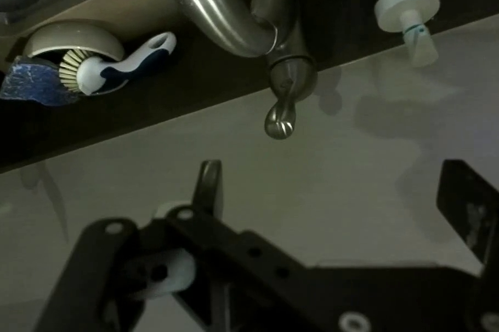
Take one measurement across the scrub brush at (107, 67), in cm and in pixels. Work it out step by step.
Actual span ~ 14.0 cm
Edges: (59, 76), (166, 57)
Span in pixels = sqrt((166 - 59)**2 + (76 - 57)**2) = 109 px
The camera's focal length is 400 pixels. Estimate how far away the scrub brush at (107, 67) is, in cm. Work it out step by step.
Depth = focal length * actual span / span in pixels = 400 * 14.0 / 109 = 51.4 cm
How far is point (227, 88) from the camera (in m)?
0.54
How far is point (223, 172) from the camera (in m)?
0.53
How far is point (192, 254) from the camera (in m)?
0.10
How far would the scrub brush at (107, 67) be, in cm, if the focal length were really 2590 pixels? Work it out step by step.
Depth = focal length * actual span / span in pixels = 2590 * 14.0 / 109 = 332.7 cm
